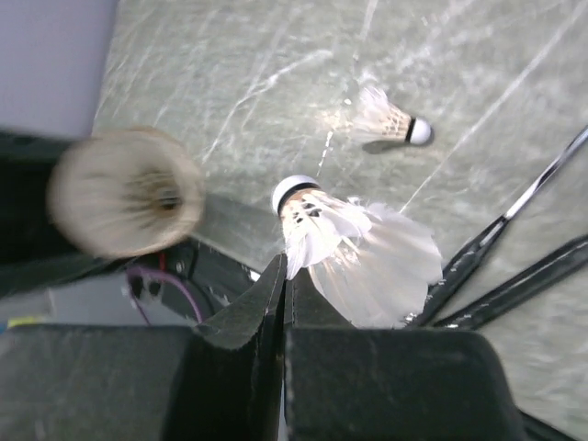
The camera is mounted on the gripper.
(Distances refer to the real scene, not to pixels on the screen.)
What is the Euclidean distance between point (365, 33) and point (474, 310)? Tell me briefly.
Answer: Just about 344 mm.
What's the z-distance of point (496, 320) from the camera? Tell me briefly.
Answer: The camera is 371 mm from point (496, 320).
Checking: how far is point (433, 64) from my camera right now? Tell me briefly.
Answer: I'd say 403 mm.
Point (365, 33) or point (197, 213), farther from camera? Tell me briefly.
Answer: Point (365, 33), it's more distant.
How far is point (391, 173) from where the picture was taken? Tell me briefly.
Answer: About 424 mm from the camera.
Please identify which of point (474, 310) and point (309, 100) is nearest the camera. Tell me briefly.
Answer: It looks like point (474, 310) is nearer.
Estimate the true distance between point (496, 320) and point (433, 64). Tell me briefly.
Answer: I'd say 285 mm.
